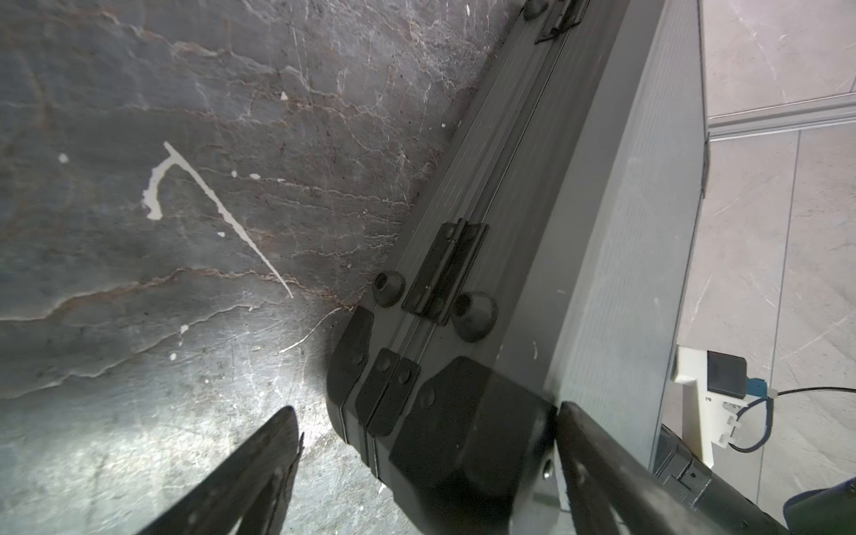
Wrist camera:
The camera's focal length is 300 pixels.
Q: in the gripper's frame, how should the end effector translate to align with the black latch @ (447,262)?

Right by 9 mm, up by 31 mm.

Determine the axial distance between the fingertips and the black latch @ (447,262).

47 mm.

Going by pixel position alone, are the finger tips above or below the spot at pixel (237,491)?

Above.

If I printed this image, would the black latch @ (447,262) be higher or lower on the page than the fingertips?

Higher.

